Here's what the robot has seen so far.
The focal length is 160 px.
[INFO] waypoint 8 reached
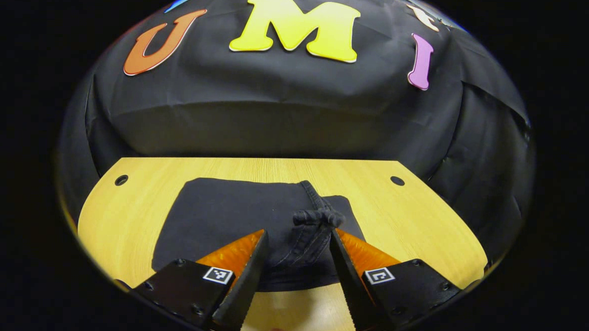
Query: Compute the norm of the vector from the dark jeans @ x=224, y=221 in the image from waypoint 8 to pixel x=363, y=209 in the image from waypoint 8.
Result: The Euclidean distance from the dark jeans @ x=224, y=221 in the image from waypoint 8 to pixel x=363, y=209 in the image from waypoint 8 measures 28.4 centimetres.
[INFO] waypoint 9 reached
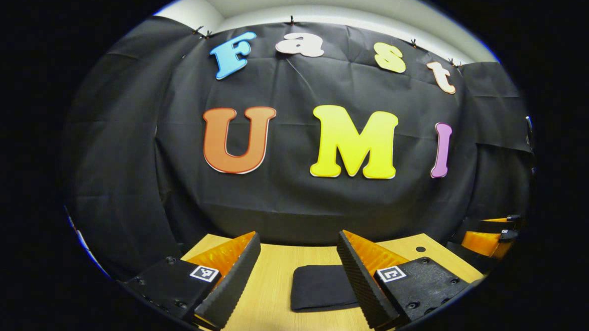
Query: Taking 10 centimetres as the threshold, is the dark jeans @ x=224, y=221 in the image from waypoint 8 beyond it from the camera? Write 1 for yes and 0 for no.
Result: 1
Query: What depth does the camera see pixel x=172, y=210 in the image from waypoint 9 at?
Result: The depth of pixel x=172, y=210 in the image from waypoint 9 is 60.7 centimetres.
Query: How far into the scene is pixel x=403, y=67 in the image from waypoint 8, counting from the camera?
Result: In camera coordinates, pixel x=403, y=67 in the image from waypoint 8 has a depth of 36.7 centimetres.
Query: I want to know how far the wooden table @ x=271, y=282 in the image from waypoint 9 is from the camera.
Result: The distance between the lens and the wooden table @ x=271, y=282 in the image from waypoint 9 is 37.0 centimetres.
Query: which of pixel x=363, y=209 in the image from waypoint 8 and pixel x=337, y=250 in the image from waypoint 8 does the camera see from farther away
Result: Of the pair pixel x=363, y=209 in the image from waypoint 8 and pixel x=337, y=250 in the image from waypoint 8, the one farther out is pixel x=363, y=209 in the image from waypoint 8.
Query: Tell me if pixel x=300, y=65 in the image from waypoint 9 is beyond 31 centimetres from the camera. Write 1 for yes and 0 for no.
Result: 1
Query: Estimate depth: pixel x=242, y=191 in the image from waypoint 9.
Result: Pixel x=242, y=191 in the image from waypoint 9 appears at a camera distance of 60.3 centimetres.
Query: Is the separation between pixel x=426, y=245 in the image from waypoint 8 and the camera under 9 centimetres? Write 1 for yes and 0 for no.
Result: 0
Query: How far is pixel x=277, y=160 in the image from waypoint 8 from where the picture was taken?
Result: By my estimate, pixel x=277, y=160 in the image from waypoint 8 is 48.6 centimetres from the camera.
